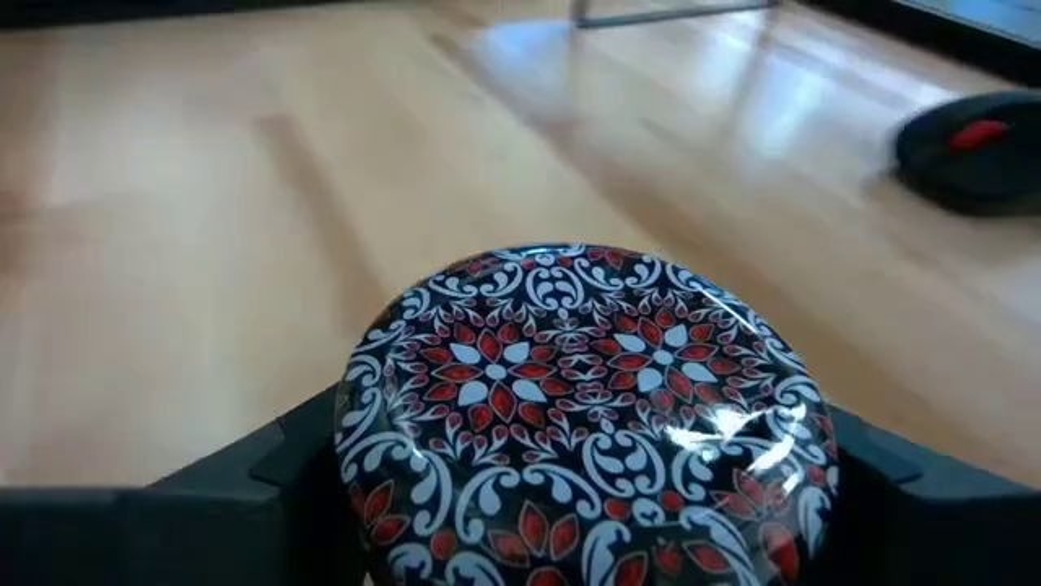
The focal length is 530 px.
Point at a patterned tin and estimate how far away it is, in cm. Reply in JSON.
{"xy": [588, 406], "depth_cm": 6.6}
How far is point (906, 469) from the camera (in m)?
0.062
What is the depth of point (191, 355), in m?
0.139
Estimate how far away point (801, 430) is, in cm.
6.5
